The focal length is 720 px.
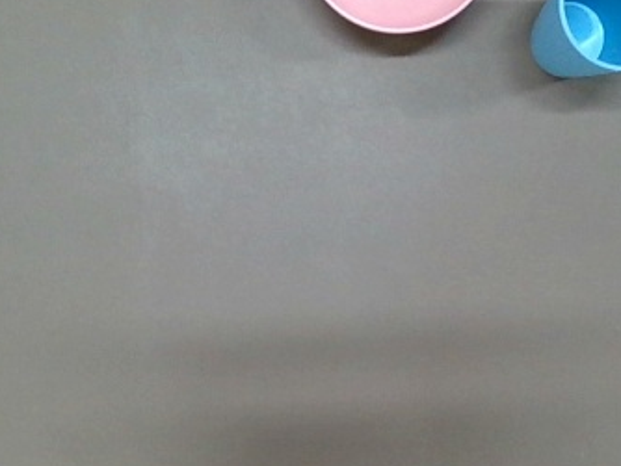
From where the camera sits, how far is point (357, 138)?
1.816 ft

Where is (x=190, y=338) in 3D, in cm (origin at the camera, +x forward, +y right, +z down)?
(55.9, -9.4, 8.3)

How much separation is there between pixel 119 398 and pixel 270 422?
12.1 centimetres

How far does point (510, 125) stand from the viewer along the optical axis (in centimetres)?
55.3

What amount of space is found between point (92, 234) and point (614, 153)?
405mm

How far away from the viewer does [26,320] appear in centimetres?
56.0

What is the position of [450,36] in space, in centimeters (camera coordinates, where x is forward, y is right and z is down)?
(55.1, 10.5, -14.7)

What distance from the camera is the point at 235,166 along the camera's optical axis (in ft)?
1.82

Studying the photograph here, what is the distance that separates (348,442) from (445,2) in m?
0.34

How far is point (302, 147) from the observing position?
55.4cm

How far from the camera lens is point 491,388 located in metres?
0.56

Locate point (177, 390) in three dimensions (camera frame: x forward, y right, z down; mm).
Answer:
(561, -105, 125)

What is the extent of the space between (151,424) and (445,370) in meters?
0.24

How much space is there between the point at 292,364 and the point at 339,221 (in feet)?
0.39

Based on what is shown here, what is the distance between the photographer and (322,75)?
1.811 feet

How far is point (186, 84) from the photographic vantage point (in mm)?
552

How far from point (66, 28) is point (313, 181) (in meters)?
0.22

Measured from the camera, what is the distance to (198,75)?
552 millimetres
